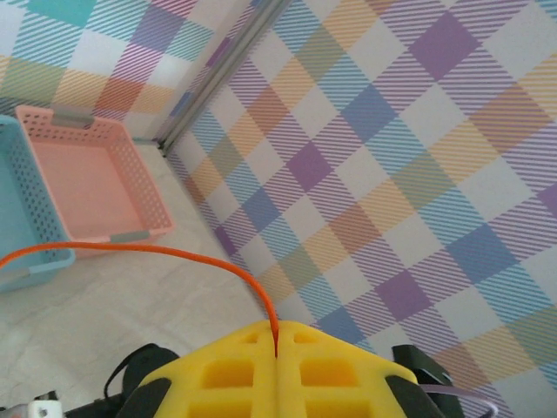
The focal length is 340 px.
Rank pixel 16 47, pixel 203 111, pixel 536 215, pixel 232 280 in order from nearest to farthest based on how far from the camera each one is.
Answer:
pixel 16 47, pixel 536 215, pixel 232 280, pixel 203 111

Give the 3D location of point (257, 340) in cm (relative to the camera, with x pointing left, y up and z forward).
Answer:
(0.4, -3.1, 8.0)

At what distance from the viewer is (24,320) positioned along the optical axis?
0.494 meters

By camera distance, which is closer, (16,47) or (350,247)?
(16,47)

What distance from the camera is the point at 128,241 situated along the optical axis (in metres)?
0.603

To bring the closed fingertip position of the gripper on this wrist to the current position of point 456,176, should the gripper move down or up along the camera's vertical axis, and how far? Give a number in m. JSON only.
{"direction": "up", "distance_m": 0.099}

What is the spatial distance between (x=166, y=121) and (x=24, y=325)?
61.2cm

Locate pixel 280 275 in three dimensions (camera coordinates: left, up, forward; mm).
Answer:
(-18, -167, 876)

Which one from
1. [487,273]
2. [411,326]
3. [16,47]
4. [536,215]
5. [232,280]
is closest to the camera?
[16,47]

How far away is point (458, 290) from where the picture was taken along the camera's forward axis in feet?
2.192

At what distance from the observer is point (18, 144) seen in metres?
0.581

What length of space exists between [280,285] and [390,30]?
0.622m

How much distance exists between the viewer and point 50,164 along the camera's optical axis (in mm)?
669

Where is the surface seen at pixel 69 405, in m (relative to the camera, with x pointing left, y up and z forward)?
(0.285, -0.272, 0.471)

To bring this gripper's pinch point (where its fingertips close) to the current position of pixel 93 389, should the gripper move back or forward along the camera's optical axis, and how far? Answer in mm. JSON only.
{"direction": "forward", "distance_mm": 409}

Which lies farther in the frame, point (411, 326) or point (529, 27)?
point (411, 326)

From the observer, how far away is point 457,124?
62.7 cm

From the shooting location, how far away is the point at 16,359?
0.461 m

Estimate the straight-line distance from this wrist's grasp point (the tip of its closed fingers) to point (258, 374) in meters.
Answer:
0.028

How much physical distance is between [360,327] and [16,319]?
65.4cm

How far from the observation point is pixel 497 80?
1.920 ft

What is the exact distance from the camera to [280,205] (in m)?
0.850

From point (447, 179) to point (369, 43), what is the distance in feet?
1.028

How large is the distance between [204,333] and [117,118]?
538 mm

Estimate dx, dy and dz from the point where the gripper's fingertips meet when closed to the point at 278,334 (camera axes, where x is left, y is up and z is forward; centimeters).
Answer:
(0.0, 0.6, -1.3)

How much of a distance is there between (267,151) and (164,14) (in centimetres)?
36.1
